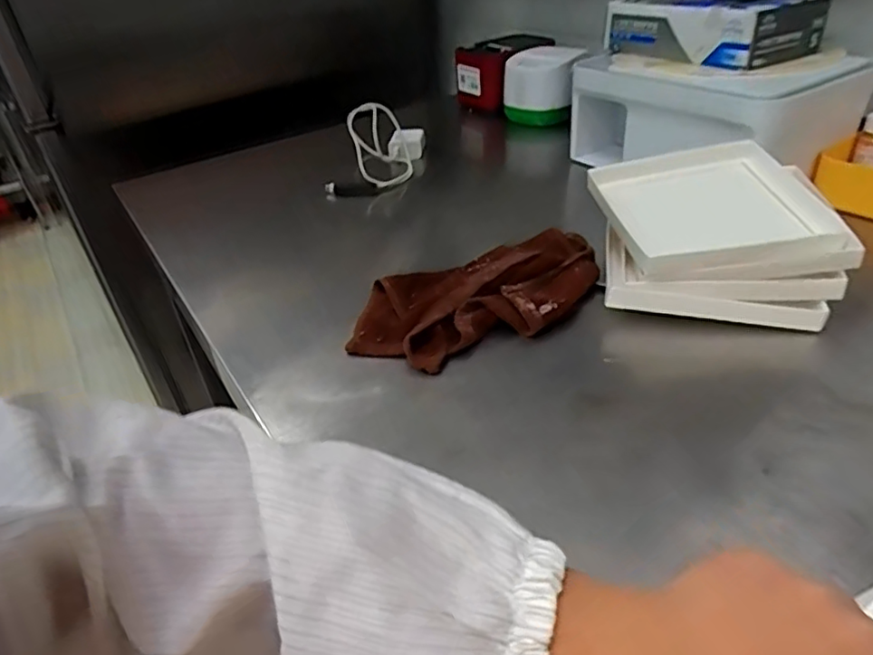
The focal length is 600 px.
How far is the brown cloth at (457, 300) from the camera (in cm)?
57.8
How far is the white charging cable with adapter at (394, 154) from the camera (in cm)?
91.4
